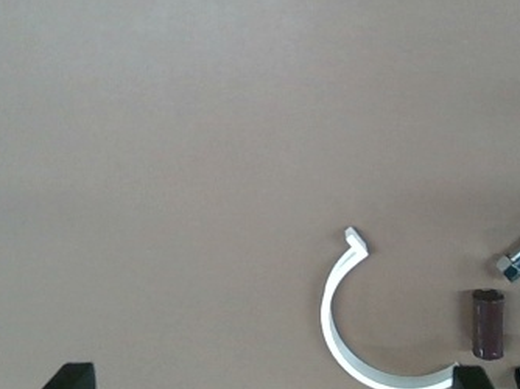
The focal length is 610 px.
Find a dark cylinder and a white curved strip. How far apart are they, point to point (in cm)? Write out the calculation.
Dark cylinder: at (488, 301), depth ≈ 56.2 cm
White curved strip: at (385, 381), depth ≈ 59.8 cm
Difference across the image ≈ 12.7 cm
Depth difference = 59.8 − 56.2 = 3.6 cm
Distance = √(difference across the image² + depth difference²) = √(12.7² + 3.6²) = 13.2 cm
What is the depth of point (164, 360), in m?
0.640
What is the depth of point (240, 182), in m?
0.591
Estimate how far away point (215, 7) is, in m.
0.559
